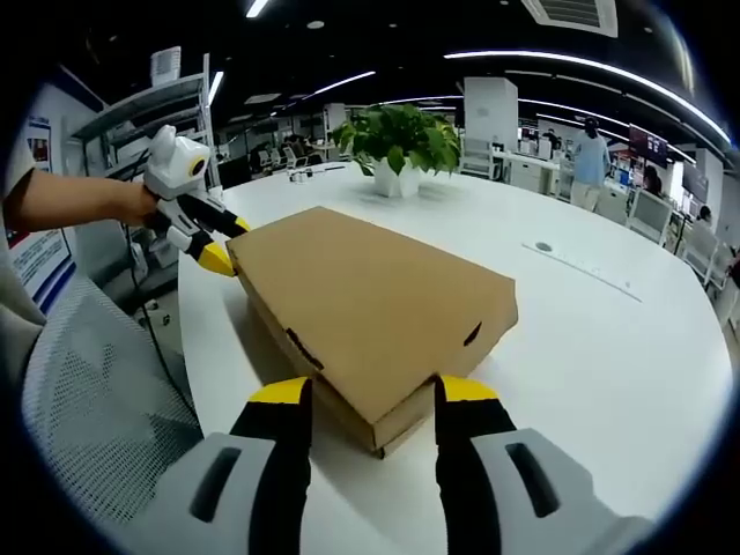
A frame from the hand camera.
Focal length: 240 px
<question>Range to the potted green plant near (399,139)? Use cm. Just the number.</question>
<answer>57.9</answer>
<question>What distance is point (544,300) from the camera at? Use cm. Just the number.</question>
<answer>27.9</answer>
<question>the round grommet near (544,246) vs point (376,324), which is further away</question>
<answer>round grommet near (544,246)</answer>
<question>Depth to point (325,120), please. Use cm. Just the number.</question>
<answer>550.5</answer>
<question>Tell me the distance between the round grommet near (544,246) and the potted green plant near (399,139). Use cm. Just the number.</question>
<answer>44.7</answer>
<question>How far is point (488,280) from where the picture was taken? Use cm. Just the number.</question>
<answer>16.6</answer>
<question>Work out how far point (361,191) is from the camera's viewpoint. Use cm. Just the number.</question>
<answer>81.1</answer>
